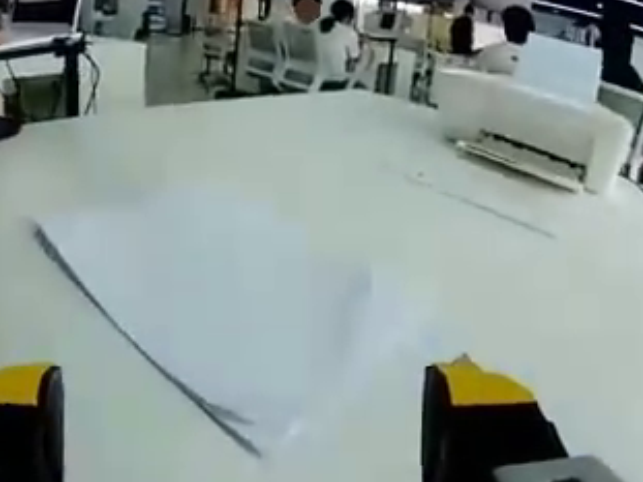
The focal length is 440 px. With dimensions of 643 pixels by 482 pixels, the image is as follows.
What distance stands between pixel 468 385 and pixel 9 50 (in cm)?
82.6

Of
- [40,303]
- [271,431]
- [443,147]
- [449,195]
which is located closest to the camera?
[271,431]

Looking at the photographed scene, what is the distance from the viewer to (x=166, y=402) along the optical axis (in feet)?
0.735

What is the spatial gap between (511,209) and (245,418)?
487 millimetres

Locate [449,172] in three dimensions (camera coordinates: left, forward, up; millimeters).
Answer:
(-211, 682, 104)

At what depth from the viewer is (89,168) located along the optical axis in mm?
485

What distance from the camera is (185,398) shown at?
23.0 centimetres

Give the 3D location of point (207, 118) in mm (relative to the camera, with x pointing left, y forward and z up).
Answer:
(207, 756, 223)

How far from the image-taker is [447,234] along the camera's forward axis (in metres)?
0.480

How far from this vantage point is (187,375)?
0.804 ft

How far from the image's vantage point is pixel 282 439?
0.220m

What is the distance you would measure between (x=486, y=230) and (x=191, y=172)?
14.67 inches

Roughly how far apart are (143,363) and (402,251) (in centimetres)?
26.9

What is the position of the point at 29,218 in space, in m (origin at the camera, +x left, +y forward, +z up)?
(0.280, 0.354, 0.014)

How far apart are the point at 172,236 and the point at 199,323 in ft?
0.403

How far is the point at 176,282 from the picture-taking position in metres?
0.323

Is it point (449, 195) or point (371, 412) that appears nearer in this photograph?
point (371, 412)

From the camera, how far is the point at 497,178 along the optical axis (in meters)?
0.692

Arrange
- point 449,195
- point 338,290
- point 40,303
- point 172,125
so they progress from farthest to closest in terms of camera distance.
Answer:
point 172,125
point 449,195
point 338,290
point 40,303

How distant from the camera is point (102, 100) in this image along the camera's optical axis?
6.114 ft

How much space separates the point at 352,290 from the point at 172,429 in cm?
18.9

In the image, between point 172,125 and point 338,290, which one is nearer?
point 338,290

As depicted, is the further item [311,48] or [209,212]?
[311,48]
